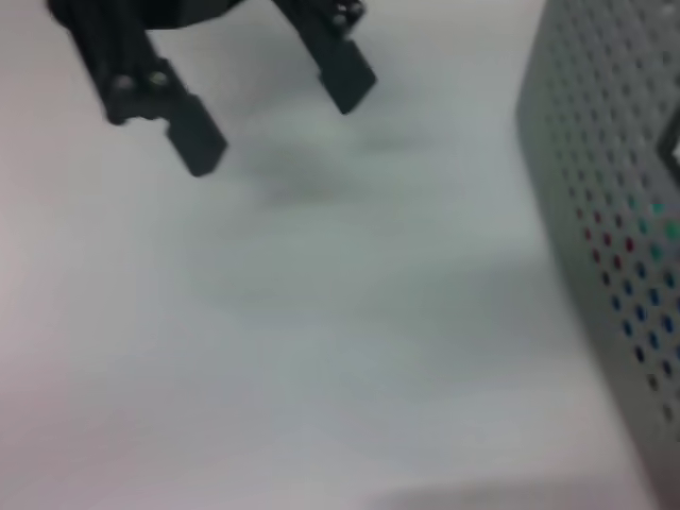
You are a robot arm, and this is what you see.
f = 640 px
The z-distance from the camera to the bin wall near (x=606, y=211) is 240 mm.
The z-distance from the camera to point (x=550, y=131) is 289 mm.
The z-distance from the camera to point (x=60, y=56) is 359 mm.
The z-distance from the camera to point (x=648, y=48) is 208 mm.
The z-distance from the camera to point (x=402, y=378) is 252 mm.
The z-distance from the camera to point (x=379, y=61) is 358 mm.
